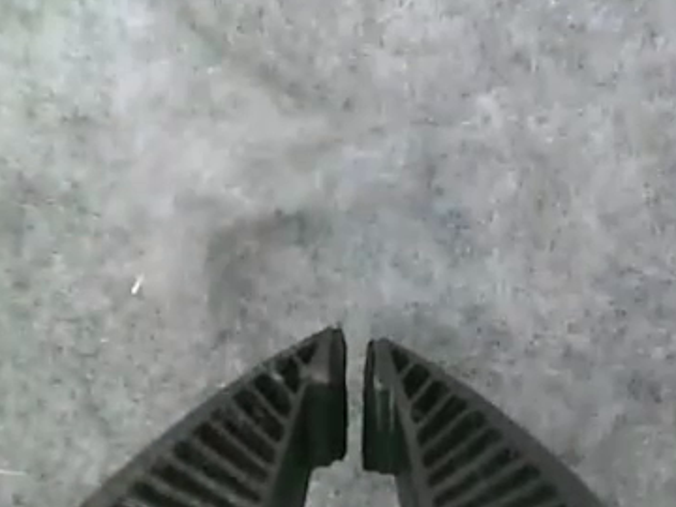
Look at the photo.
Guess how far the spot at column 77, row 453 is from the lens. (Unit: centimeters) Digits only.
13.7
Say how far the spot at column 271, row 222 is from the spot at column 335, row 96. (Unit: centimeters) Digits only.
2.4
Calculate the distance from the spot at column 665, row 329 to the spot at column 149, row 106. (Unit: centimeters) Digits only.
9.5
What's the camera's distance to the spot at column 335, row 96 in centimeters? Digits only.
14.5
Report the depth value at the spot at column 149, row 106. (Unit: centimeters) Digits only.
14.5
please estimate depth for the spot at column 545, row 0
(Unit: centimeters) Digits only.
14.8
